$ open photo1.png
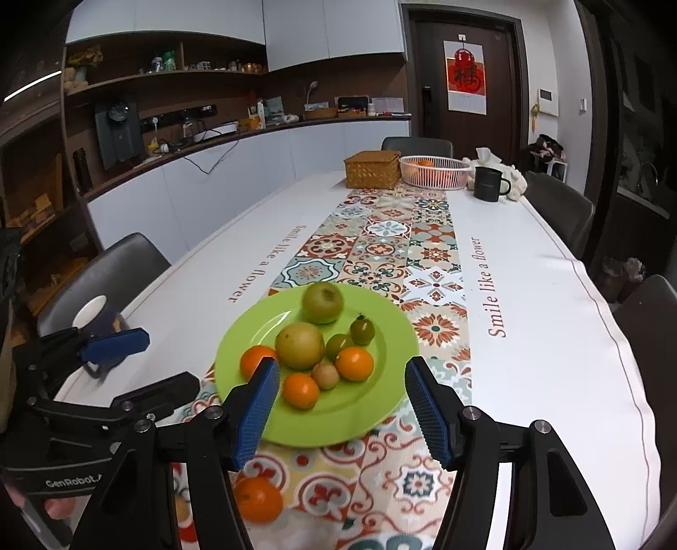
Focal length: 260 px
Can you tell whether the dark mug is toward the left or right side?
right
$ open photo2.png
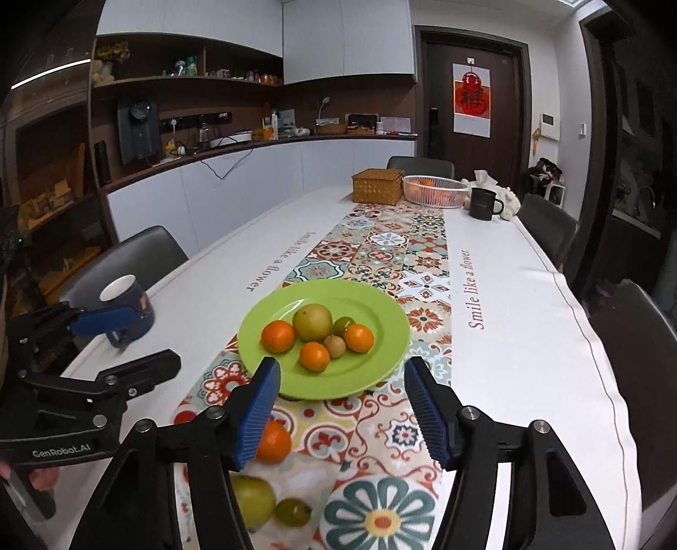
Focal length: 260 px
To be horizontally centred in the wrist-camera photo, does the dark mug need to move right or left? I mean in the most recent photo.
left
